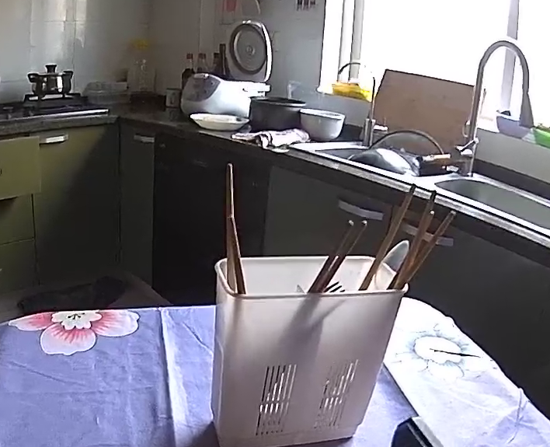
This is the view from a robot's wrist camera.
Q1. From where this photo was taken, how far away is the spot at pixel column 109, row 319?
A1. 55 cm

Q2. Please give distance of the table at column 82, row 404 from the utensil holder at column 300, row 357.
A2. 22 cm

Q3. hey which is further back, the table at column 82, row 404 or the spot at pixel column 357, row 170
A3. the spot at pixel column 357, row 170

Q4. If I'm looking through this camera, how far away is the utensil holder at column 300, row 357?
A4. 35 cm

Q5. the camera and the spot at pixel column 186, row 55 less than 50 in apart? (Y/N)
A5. N

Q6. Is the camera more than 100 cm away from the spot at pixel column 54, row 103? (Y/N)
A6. Y

